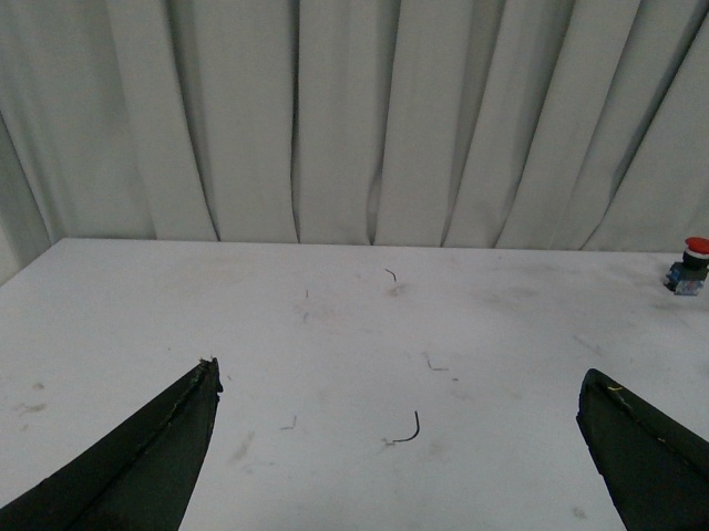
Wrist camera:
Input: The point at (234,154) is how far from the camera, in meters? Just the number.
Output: 0.591
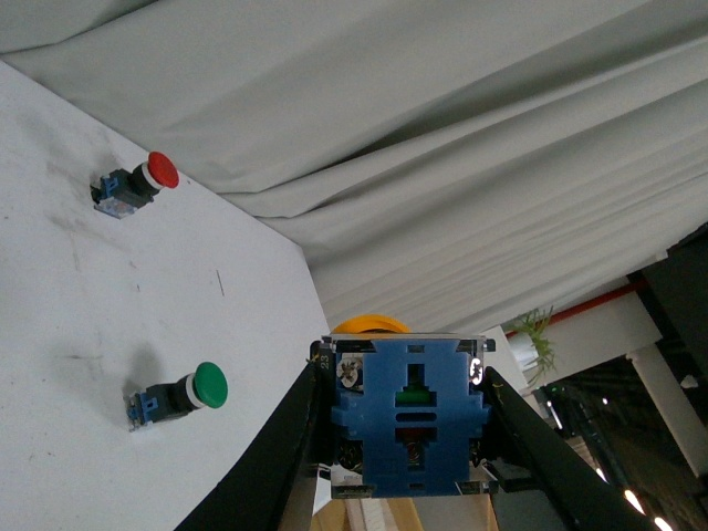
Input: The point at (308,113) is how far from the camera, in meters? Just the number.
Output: 0.553
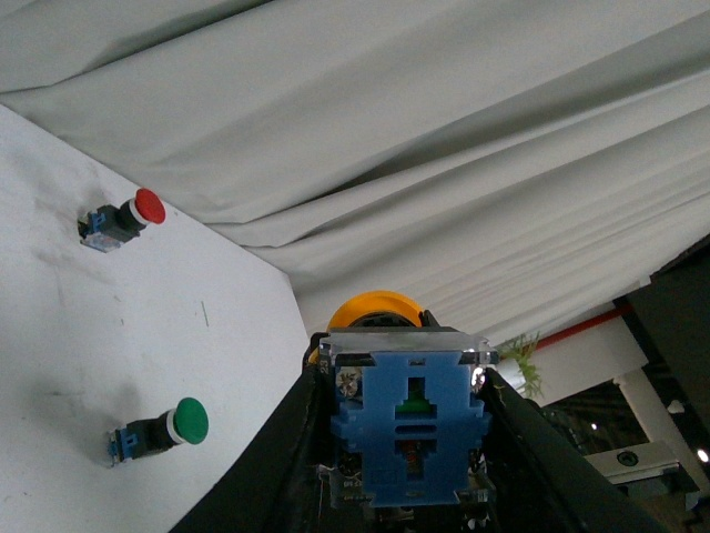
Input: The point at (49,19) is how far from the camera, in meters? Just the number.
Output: 0.333
